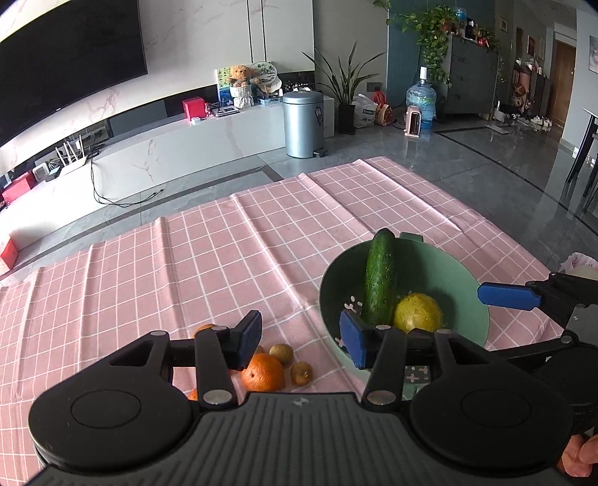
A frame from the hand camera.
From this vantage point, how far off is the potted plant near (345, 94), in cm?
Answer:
184 centimeters
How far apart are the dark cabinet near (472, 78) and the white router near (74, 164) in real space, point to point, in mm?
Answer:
3615 millimeters
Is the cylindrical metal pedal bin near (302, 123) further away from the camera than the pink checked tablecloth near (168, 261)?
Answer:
Yes
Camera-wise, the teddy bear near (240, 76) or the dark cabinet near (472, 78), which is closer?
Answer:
The teddy bear
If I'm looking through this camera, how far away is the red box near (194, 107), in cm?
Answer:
151 centimeters
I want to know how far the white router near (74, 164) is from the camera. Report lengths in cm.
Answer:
123 centimeters
